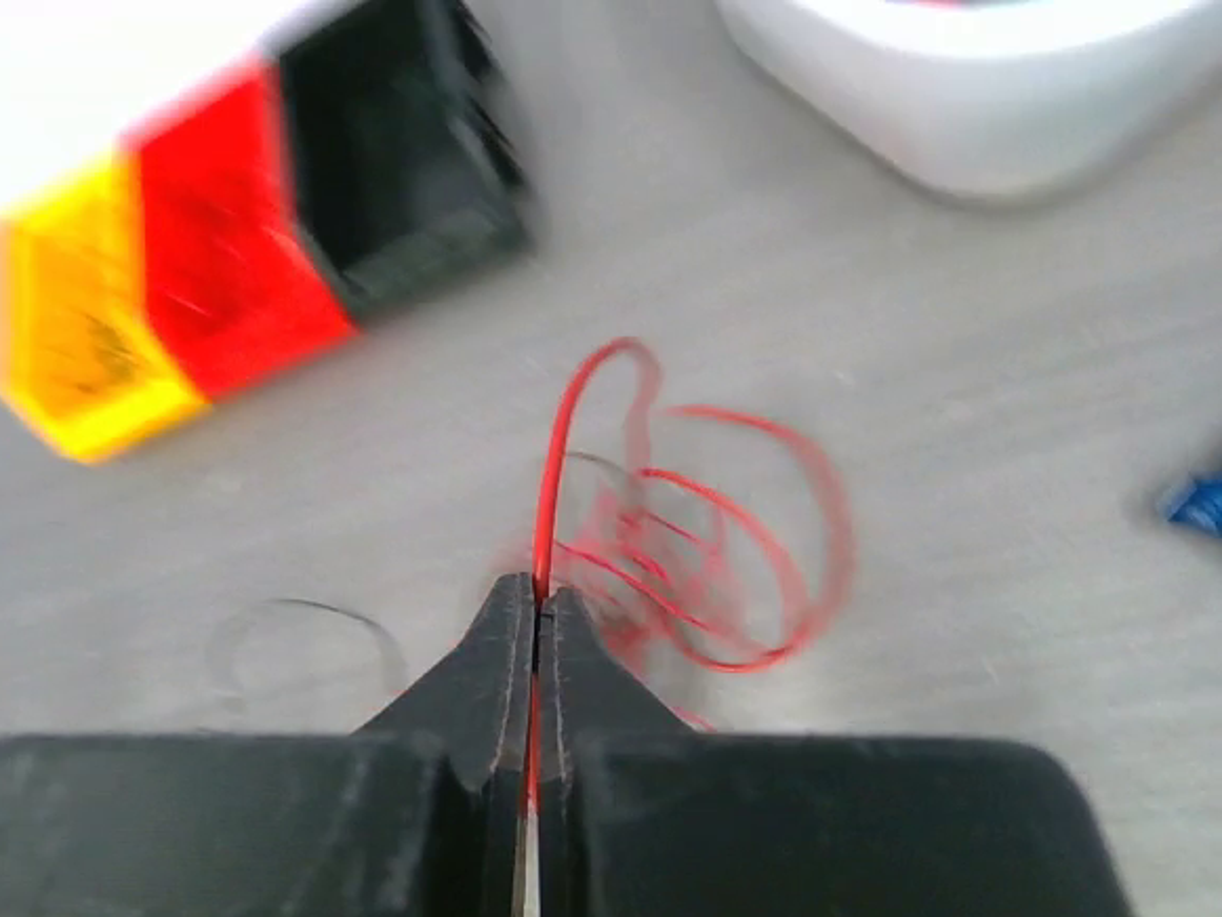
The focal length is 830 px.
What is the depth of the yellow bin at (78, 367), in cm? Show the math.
Actual span ≈ 18.3 cm
Opposite edges: (39, 199), (115, 453)
Span in the image = √((115 - 39)² + (453 - 199)²) = 265 px
Depth = focal length · actual span / span in the image = 830 · 18.3 / 265 = 57.3 cm
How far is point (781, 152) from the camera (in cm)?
42.4
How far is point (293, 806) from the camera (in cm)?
3.3
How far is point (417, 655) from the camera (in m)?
0.452
